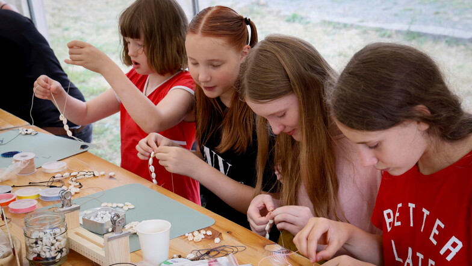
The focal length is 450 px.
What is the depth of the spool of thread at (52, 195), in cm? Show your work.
Edges: (40, 198), (63, 188)
True span: about 8.1 cm
Span in the image = sqrt((63 - 40)^2 + (198 - 188)^2) = 25 px
Distance = focal length * true span / span in the image = 450 * 8.1 / 25 = 145.8 cm
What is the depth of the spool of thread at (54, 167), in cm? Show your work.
Edges: (41, 167), (67, 165)
True span: about 9.6 cm
Span in the image = sqrt((67 - 41)^2 + (167 - 165)^2) = 26 px
Distance = focal length * true span / span in the image = 450 * 9.6 / 26 = 166.2 cm
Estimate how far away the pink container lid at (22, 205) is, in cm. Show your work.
Edges: (8, 207), (37, 205)
True span: about 8.9 cm
Span in the image = sqrt((37 - 8)^2 + (207 - 205)^2) = 29 px
Distance = focal length * true span / span in the image = 450 * 8.9 / 29 = 138.1 cm
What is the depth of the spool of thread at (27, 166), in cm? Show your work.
Edges: (24, 152), (24, 175)
True span: about 8.4 cm
Span in the image = 175 - 152 = 23 px
Distance = focal length * true span / span in the image = 450 * 8.4 / 23 = 164.3 cm
